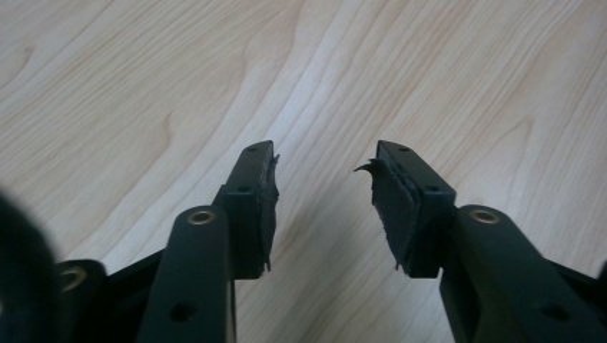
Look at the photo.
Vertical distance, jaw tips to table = 0.018 m
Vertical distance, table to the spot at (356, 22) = 0.000 m
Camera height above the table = 0.121 m
